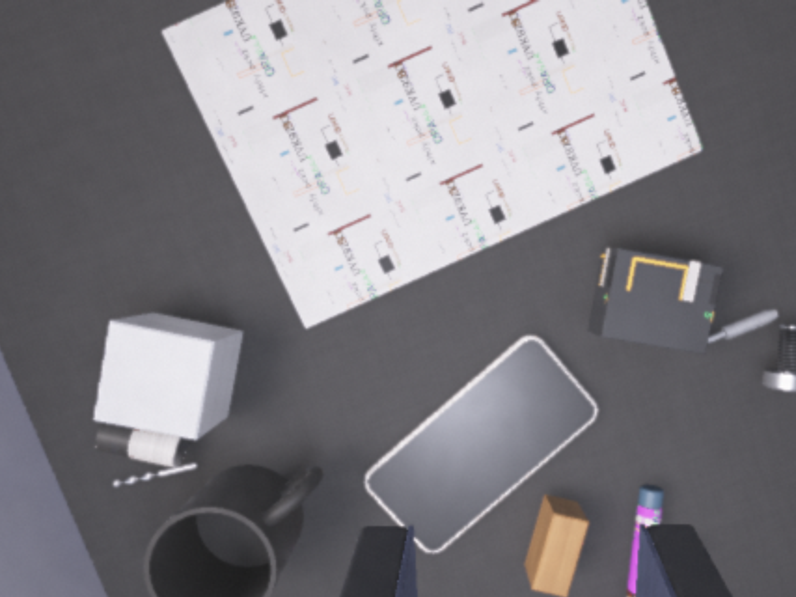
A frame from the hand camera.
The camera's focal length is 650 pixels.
Which is closer to the gripper's jaws: the surface at (114, 314), or the phone located at (481, 444)?
The nearer one: the phone located at (481, 444).
How far should the hand move laterally to line up with the bolt located at (789, 362)?
Estimate: 20.0 centimeters to the right.
Is the box located at (655, 299) to your left, gripper-wise?
No
Where is the sheet of paper located at (424, 125) left-right relative to the gripper fingers, and how far?
4.9 centimeters to the left, roughly.
